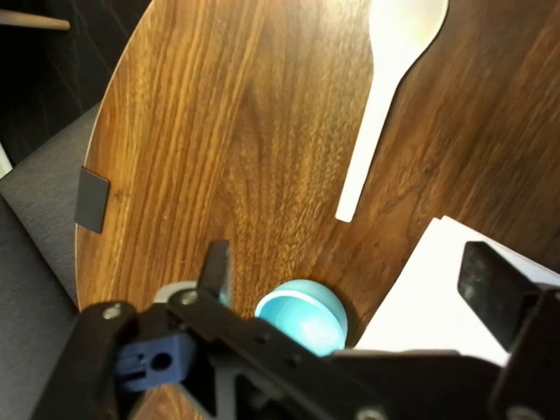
Prompt: Work out how far the spoon at x=380, y=97 is from the camera's viewpoint. Measure in metres. Answer in JSON.
Response: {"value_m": 0.250}

Prompt: Tell me: the spot at pixel x=355, y=332 or the spot at pixel x=246, y=18, which is nearer the camera? Answer in JSON.
Response: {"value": "spot at pixel x=246, y=18"}

Prompt: Distance of the spot at pixel x=373, y=244 relative to the spot at pixel x=530, y=324 (metres)? Answer in JSON.
Response: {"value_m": 0.184}

